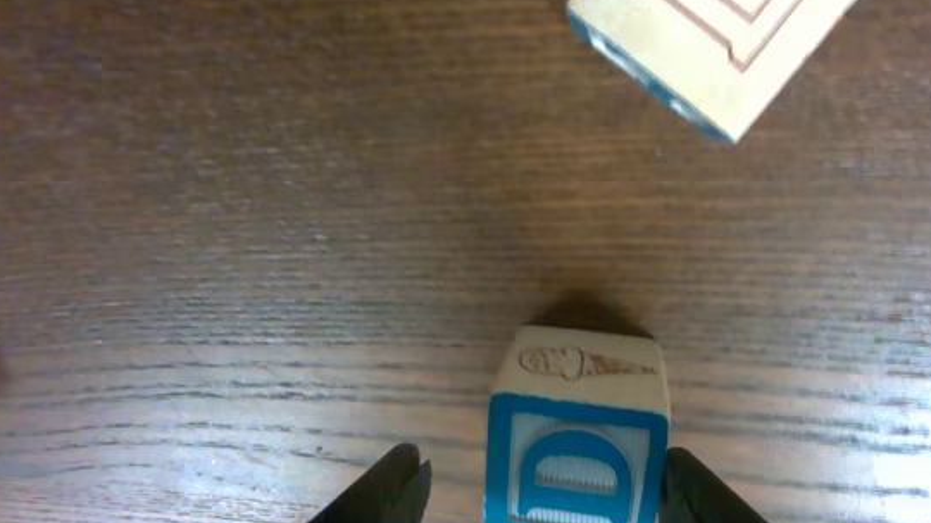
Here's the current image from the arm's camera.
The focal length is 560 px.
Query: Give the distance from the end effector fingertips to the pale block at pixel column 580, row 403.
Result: Around 0.016 metres.
